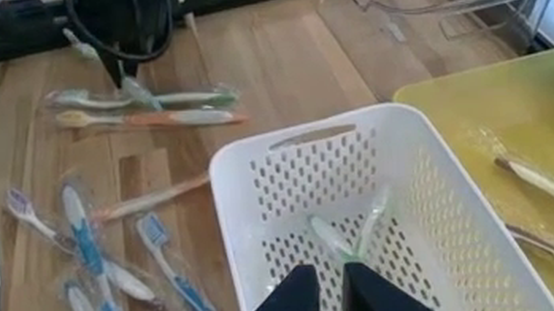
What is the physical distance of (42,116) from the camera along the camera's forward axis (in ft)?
1.737

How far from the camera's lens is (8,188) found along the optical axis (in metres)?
0.460

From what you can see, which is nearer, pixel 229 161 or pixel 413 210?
pixel 229 161

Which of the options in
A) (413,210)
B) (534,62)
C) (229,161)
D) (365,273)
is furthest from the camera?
(534,62)

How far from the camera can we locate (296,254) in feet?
1.209

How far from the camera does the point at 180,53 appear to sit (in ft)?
1.926

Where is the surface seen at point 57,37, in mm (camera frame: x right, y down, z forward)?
(-255, -137, 614)

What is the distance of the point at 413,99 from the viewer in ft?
1.326

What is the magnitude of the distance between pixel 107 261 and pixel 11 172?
16.2 centimetres

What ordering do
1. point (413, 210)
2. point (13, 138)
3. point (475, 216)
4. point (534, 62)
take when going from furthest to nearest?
point (13, 138)
point (534, 62)
point (413, 210)
point (475, 216)

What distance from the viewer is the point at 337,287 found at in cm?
34.5

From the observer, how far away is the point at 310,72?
536mm

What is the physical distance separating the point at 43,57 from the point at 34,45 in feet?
0.070

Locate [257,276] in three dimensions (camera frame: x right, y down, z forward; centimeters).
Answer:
(-1.3, 8.6, 35.9)

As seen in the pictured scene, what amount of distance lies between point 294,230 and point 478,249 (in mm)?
135

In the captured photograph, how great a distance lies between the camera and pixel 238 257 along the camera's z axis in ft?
0.976

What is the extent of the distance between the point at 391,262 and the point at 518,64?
199 millimetres

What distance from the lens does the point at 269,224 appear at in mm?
386

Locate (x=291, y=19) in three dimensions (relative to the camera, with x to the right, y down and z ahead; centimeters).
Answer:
(1.7, -15.7, 61.2)

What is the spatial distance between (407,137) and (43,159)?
332mm

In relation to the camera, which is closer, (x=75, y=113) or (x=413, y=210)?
(x=413, y=210)

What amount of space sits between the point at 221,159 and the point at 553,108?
0.997 feet

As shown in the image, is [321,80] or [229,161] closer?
[229,161]
